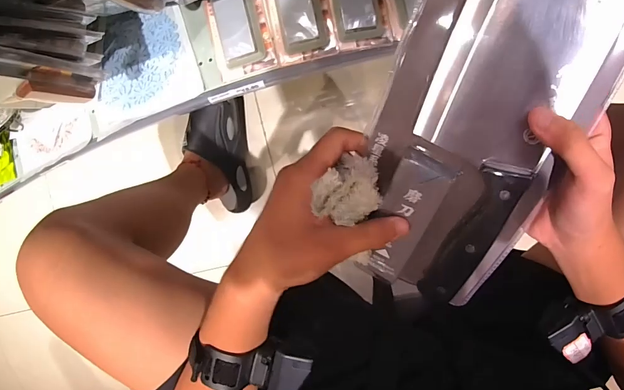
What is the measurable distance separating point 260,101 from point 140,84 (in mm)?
244

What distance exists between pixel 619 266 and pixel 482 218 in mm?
113

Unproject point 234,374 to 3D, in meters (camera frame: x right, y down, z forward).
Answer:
(-0.060, 0.130, 0.258)

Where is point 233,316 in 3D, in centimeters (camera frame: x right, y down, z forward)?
(-5.5, 8.1, 25.0)

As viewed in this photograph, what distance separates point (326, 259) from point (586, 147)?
0.557 feet

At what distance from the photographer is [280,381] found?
272 millimetres

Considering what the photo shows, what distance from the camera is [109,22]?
549mm

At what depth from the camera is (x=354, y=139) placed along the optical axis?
10.26 inches

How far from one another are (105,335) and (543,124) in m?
0.348

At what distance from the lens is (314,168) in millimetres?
250

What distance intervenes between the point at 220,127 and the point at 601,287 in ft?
2.000

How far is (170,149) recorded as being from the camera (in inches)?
30.59

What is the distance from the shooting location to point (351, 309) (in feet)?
1.311

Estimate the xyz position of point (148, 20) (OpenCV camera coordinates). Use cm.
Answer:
(-27.2, -28.9, 54.6)

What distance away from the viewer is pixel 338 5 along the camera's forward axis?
0.513 m

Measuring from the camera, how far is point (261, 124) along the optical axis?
2.436 feet

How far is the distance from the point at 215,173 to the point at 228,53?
22.4cm

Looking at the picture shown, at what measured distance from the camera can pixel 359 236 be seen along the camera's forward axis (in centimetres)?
24.0
